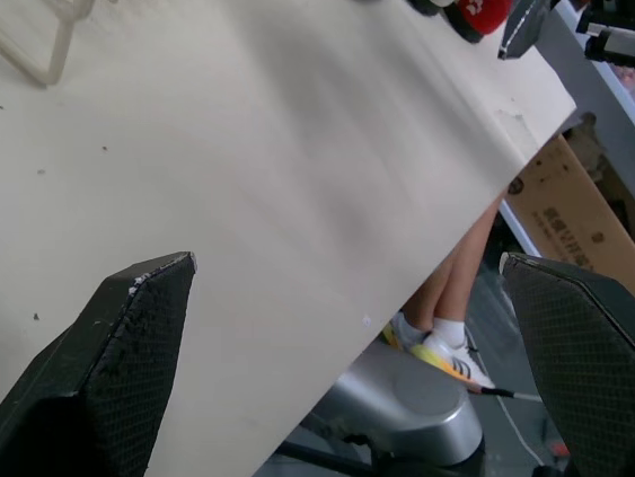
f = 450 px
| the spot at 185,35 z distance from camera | 20.4 centimeters. |
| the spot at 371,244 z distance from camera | 22.5 centimeters. |
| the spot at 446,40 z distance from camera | 43.0 centimeters. |
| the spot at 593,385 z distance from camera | 7.0 centimeters. |
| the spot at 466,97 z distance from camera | 39.7 centimeters. |
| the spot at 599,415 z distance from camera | 6.9 centimeters. |
